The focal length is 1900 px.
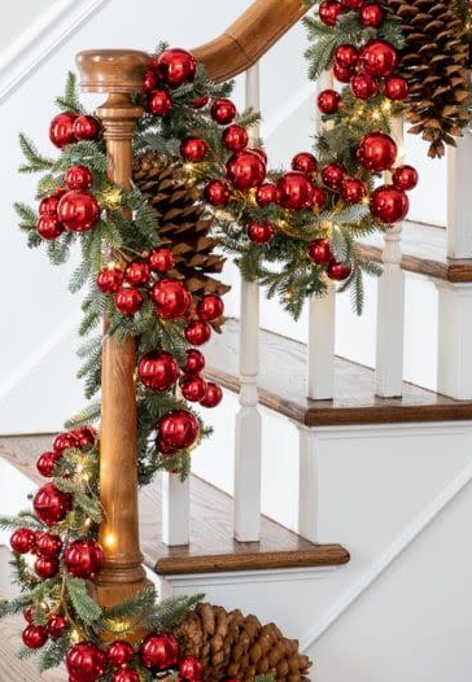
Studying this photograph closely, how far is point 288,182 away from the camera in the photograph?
2814mm

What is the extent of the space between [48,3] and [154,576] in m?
1.40

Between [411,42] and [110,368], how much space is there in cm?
69

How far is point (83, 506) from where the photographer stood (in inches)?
113

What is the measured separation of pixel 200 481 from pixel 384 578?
1.53 feet

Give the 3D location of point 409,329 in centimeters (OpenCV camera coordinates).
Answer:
(30, -2, 329)

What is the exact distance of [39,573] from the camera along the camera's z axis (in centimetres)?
287

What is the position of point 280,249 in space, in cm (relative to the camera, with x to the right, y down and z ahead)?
(7, -14, 289)

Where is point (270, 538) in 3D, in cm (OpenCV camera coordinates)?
(5, 31, 307)

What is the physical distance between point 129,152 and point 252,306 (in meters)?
0.33

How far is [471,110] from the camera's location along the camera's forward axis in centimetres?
301

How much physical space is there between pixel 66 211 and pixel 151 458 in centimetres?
43

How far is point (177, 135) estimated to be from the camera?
2818 millimetres

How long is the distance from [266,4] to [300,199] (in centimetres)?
34

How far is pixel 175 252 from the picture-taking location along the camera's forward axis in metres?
2.79

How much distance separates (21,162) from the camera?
12.7ft

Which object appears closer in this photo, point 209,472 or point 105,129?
point 105,129

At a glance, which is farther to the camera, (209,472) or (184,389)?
(209,472)

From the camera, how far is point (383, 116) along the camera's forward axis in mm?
2920

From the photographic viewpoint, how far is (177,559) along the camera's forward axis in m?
2.91
